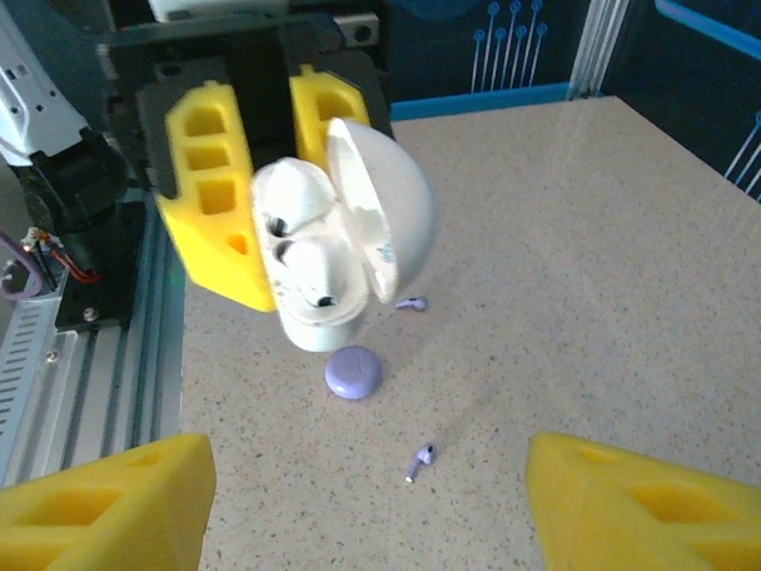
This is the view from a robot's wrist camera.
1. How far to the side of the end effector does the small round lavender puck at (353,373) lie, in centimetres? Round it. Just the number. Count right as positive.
-1
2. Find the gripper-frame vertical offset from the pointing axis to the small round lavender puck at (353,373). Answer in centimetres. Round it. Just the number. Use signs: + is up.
-19
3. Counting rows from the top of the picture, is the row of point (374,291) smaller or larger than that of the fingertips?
smaller
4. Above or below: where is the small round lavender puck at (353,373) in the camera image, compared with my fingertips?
above
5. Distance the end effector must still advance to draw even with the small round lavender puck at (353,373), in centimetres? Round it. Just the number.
27
